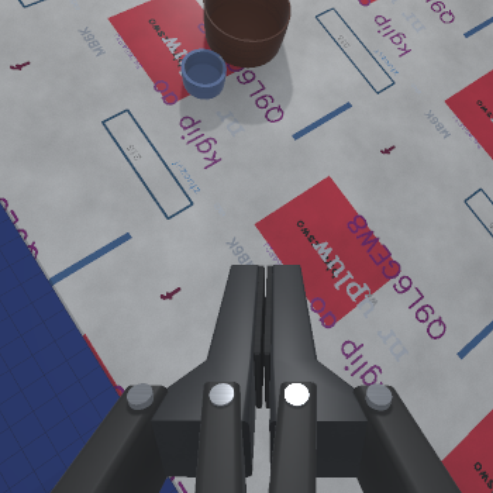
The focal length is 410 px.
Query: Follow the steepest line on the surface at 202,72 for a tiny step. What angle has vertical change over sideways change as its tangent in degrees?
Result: 1 degree
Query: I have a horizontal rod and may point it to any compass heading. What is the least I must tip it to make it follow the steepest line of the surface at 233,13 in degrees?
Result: 0 degrees
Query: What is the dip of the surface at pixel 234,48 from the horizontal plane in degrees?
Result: 88 degrees
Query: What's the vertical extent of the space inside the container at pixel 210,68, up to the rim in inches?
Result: 0.6 inches
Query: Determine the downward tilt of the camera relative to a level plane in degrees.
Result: 76 degrees
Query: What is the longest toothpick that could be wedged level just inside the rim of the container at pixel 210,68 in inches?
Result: 1.3 inches
